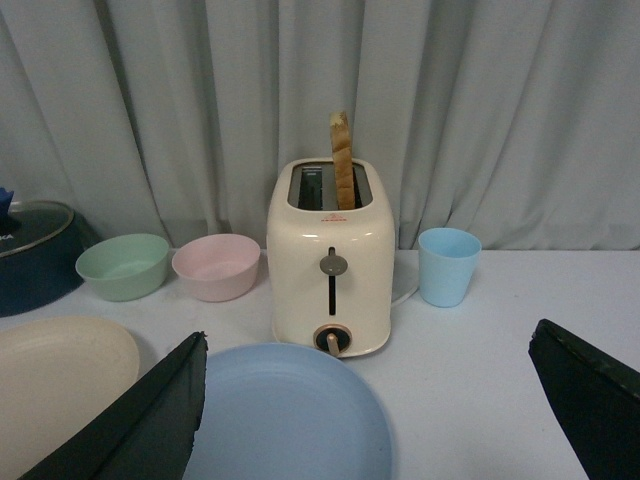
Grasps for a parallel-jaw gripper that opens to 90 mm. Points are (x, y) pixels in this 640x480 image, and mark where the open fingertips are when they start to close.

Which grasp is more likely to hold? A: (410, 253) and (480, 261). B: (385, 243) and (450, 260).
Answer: A

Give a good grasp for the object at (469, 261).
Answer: [[410, 253], [482, 267]]

